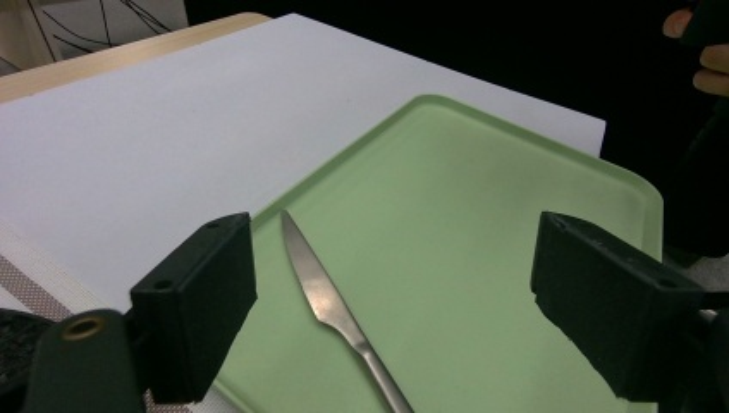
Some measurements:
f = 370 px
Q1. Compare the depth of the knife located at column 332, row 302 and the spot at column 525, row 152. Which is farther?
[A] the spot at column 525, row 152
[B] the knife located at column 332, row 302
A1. [A]

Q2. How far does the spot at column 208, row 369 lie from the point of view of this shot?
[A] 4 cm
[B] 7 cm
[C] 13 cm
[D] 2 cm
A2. [B]

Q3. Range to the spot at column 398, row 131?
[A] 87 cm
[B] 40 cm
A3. [B]

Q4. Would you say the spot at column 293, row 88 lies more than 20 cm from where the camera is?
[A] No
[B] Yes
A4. [B]

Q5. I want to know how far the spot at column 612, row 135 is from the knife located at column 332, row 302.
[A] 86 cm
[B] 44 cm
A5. [A]

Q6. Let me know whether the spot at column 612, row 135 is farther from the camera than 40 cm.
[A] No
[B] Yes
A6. [B]

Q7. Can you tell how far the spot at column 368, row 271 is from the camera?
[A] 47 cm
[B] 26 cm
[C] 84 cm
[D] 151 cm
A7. [B]

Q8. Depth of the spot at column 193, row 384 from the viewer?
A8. 7 cm

